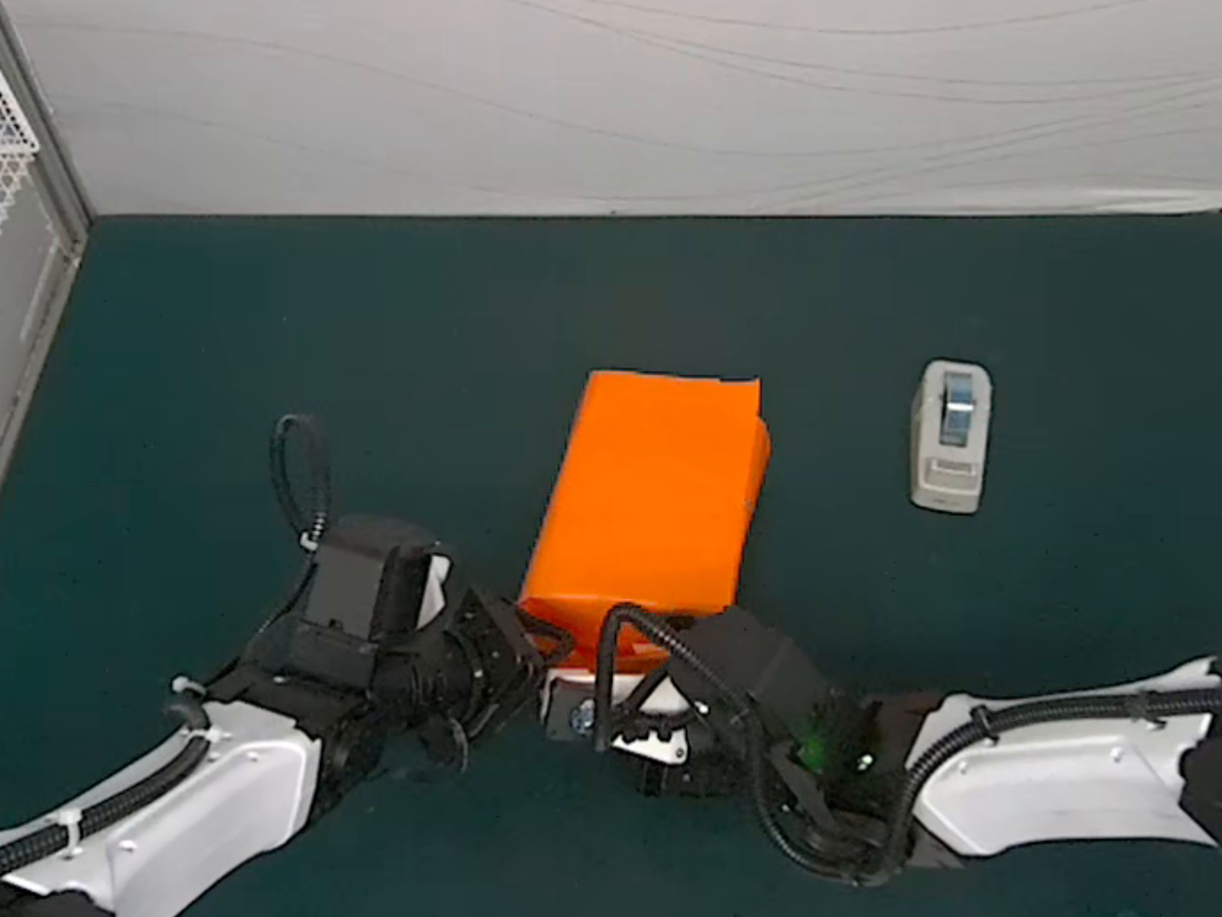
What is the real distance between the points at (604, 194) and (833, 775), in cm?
71.1
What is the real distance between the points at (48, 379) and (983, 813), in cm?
89.2
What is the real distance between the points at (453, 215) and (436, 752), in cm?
59.0
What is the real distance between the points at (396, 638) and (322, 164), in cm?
63.1
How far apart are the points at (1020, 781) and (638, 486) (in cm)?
43.2
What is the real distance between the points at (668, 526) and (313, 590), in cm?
31.1
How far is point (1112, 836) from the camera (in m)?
0.560
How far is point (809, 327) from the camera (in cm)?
120.7
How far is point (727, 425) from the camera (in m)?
1.003
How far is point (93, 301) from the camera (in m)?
1.204
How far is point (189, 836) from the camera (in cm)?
53.1
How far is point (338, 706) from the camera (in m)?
0.659
